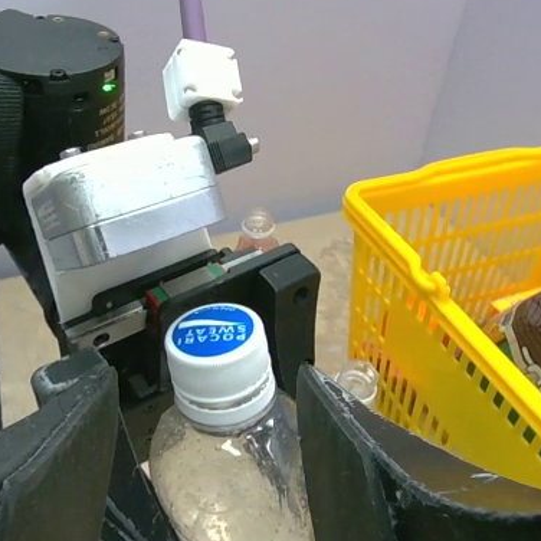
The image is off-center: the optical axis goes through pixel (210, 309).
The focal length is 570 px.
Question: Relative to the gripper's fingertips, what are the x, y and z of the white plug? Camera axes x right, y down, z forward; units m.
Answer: -0.001, -0.084, 0.008

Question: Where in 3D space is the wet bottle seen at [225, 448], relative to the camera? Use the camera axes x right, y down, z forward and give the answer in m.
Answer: 0.004, 0.041, 0.167

